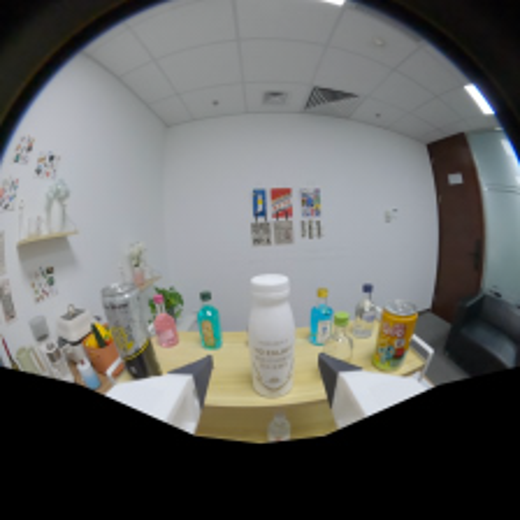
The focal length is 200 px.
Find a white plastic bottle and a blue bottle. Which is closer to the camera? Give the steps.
White plastic bottle: pixel (270, 337), depth ≈ 19.4 cm
Blue bottle: pixel (321, 319), depth ≈ 31.0 cm
Depths: 19.4 < 31.0
Answer: white plastic bottle
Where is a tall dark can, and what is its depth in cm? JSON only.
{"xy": [124, 333], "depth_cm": 19.5}
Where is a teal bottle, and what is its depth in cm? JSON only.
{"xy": [210, 321], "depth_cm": 31.6}
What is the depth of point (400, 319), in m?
0.20
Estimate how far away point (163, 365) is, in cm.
26.7
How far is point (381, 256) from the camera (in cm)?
206.1
